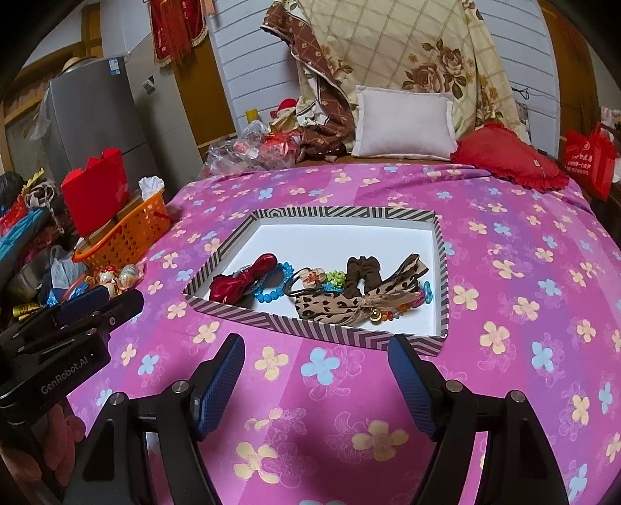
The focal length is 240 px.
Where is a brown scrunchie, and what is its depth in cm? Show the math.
Position in the image: (361, 272)
Endpoints: (345, 278), (379, 273)
Size in pixels = sqrt((379 - 345)^2 + (278 - 273)^2) = 34 px
Physical size: about 4.1 cm
Depth = focal length * physical size / size in pixels = 240 * 4.1 / 34 = 28.9 cm
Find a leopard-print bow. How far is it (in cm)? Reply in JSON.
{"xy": [349, 301], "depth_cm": 24.4}
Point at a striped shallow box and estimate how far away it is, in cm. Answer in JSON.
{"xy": [311, 328], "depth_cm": 23.3}
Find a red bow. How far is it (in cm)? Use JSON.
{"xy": [243, 282], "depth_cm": 29.7}
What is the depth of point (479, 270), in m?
0.270
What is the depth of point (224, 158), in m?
0.822
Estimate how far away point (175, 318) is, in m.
0.319
